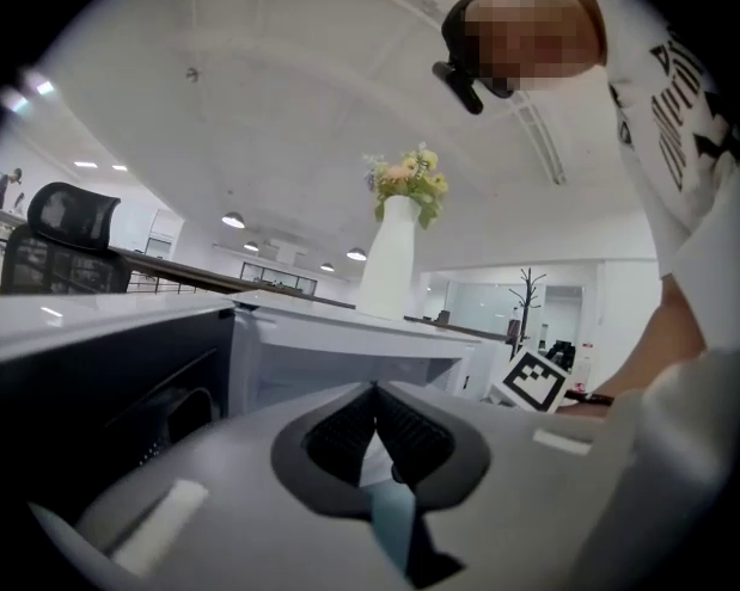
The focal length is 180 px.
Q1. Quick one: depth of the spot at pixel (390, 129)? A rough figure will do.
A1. 2.0 meters.

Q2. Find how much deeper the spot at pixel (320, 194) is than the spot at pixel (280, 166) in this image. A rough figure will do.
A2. 0.8 meters.

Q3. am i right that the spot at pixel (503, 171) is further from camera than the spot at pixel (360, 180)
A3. Nope.

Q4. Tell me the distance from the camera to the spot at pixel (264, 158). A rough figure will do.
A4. 2.6 meters.

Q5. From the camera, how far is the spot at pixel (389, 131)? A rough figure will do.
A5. 2.1 meters.

